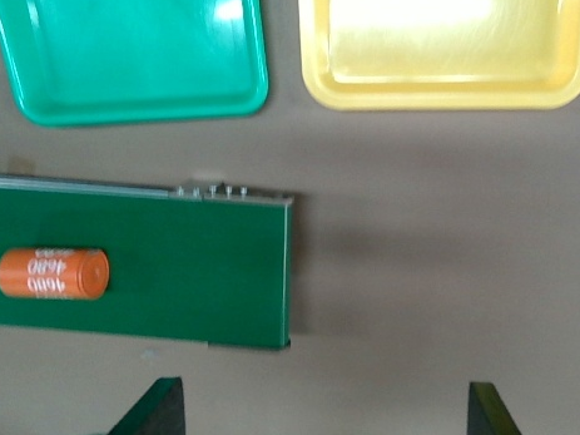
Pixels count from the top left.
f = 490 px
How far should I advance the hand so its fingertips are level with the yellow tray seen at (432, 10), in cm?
31.5
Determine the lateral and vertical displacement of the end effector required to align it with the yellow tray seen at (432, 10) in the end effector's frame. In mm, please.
right by 79, up by 218
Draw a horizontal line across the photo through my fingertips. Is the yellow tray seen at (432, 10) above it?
yes
